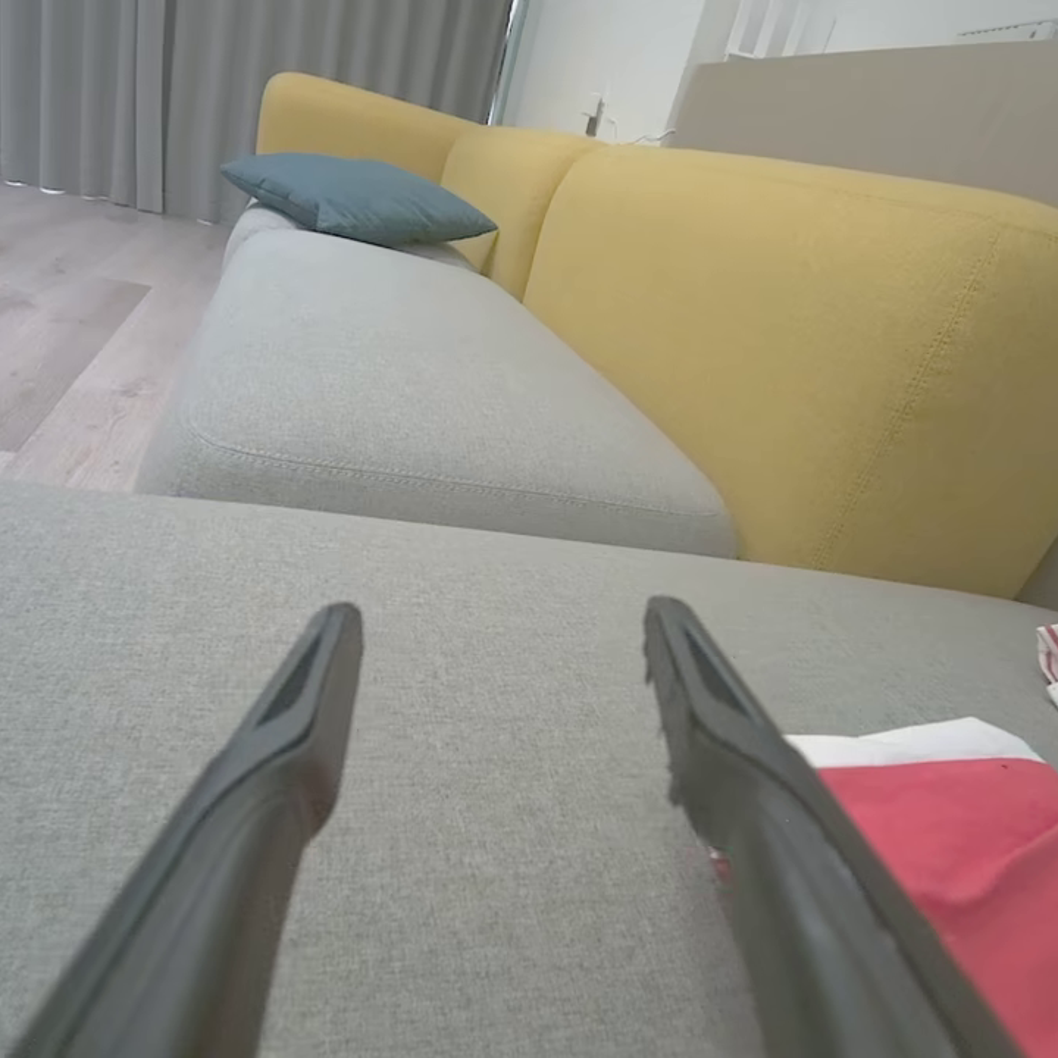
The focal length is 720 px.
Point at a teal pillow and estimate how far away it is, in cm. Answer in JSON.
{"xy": [363, 200], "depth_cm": 153.8}
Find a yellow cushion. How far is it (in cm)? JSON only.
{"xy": [880, 335], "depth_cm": 64.5}
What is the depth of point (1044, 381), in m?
0.630
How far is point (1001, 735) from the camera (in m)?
0.263
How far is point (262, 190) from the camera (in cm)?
159.7
